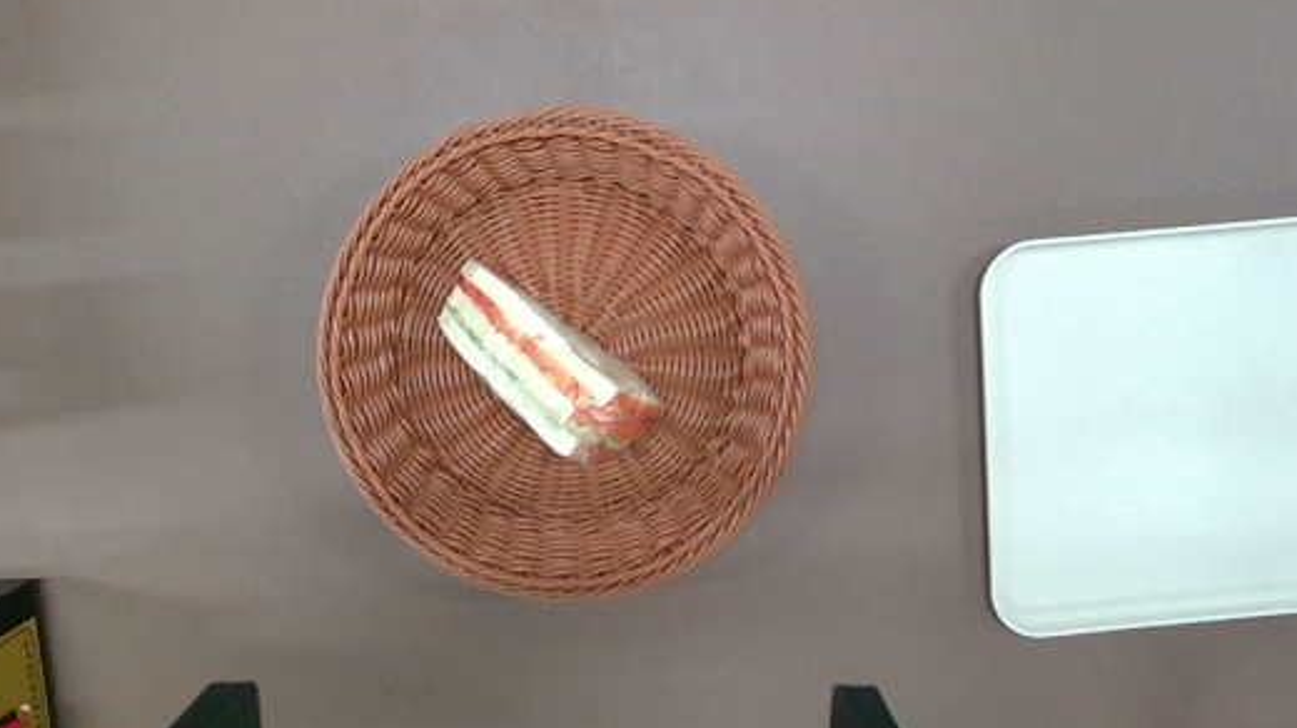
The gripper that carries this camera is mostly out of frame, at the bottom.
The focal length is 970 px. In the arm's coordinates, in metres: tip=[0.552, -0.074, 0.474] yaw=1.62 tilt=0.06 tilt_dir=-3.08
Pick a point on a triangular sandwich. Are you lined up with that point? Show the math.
Triangular sandwich: at (542, 362)
Spot straight below the gripper: (599, 420)
Error right in the picture ≈ -0.032 m
Error up in the picture ≈ 0.029 m
Picture right, in the arm's axes = (cos(yaw), sin(yaw)) = (cos(1.62), sin(1.62)) = (-0.049, 0.999)
Picture up, in the arm's axes = (-sin(yaw), cos(yaw)) = (-0.999, -0.049)
Move = error right × picture right + error up × picture up = -0.032 × (-0.049, 0.999) + 0.029 × (-0.999, -0.049) = (-0.027, -0.033) m
Goal = tip + move = (0.552, -0.074) + (-0.027, -0.033) = (0.525, -0.107) m
Length of the move = √((-0.027)² + (-0.033)²) = 0.043 m
Lined up (within 0.02 m)? 0.043 ≥ 0.02, so no
